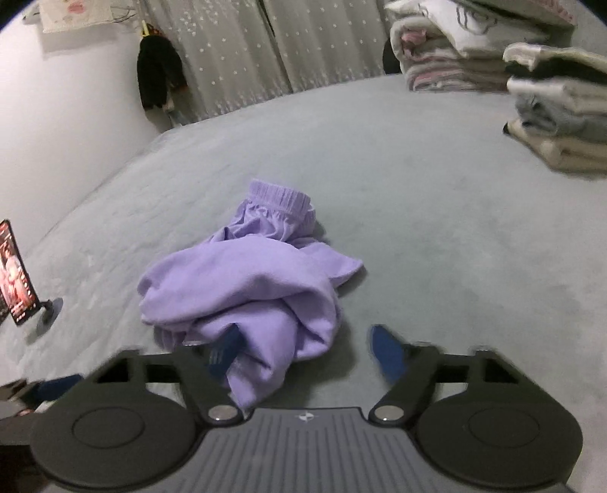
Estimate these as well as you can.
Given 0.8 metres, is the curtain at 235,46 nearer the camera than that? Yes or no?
No.
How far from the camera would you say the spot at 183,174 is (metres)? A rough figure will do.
0.65
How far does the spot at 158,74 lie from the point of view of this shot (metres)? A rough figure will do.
1.96
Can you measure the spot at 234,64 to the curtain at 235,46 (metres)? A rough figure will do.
0.19
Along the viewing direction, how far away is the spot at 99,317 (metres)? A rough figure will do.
0.29
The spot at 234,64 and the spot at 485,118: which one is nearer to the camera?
spot at 485,118
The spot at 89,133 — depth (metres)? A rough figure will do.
1.63
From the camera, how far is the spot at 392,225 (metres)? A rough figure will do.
0.26
